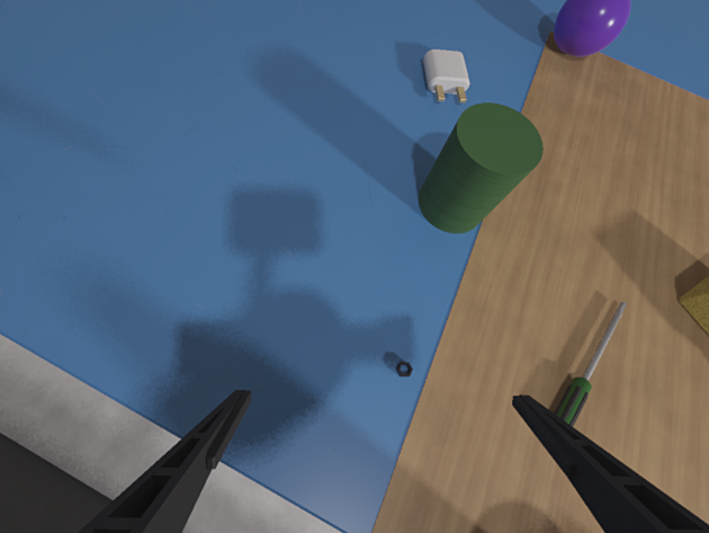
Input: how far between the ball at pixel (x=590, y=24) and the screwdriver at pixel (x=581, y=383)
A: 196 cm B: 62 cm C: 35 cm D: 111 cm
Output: C
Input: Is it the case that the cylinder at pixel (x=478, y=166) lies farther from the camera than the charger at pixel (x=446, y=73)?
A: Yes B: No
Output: B
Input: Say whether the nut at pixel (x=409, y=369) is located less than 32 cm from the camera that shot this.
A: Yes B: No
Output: A
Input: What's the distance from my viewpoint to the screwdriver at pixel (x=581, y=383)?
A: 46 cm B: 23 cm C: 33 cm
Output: B
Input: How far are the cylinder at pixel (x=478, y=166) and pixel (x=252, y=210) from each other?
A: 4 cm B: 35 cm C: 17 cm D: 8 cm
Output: C
